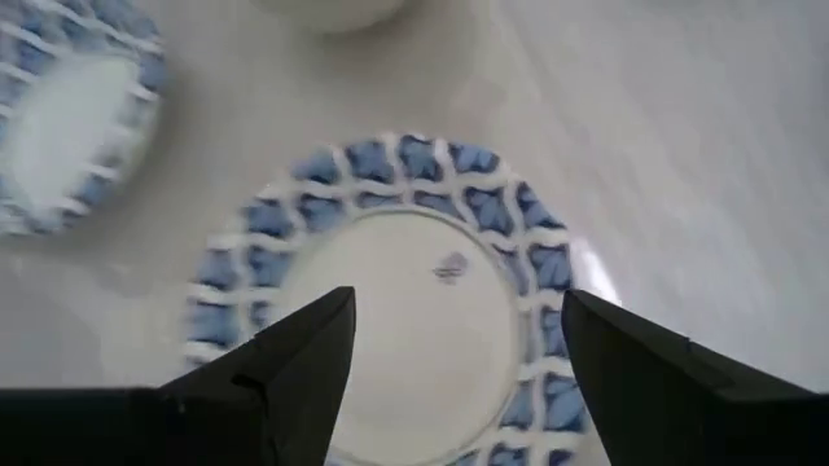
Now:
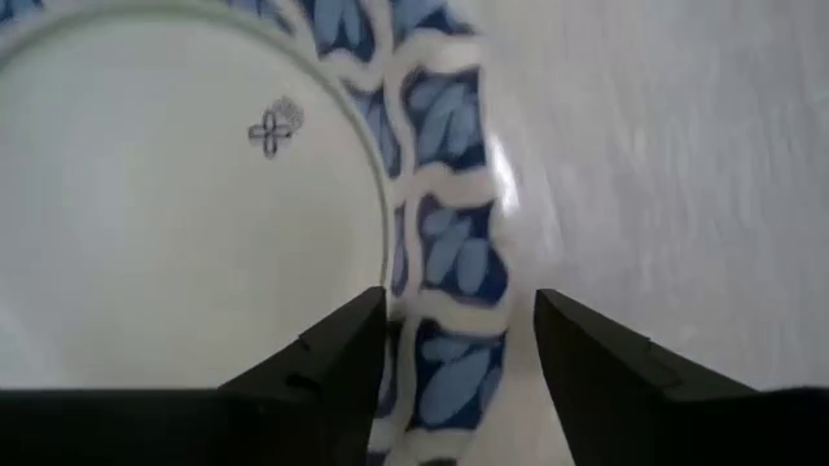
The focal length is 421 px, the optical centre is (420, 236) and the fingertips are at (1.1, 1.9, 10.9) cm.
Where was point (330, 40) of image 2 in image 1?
[487, 225]
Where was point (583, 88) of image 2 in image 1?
[636, 246]
